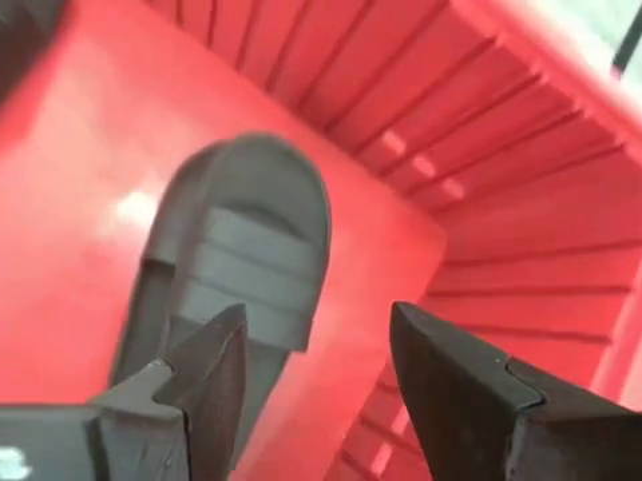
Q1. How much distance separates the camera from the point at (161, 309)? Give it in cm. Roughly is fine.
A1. 28 cm

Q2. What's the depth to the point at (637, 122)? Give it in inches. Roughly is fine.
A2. 10 in

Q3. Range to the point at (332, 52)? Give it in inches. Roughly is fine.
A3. 12 in

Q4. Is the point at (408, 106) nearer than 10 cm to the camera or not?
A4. No

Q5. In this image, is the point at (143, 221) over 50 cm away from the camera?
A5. No

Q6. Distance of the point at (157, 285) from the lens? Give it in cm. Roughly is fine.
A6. 28 cm

